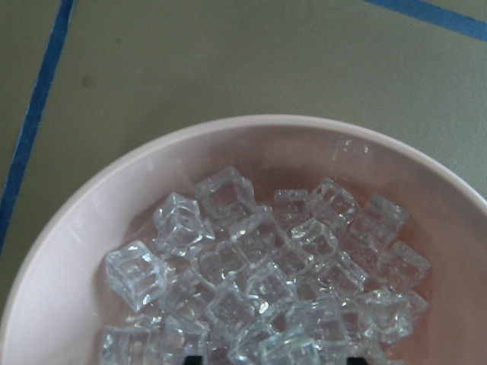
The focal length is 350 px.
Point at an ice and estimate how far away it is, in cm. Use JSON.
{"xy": [135, 271], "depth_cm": 17.4}
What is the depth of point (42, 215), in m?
0.225
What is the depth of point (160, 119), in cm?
21.8
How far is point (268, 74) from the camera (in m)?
0.214
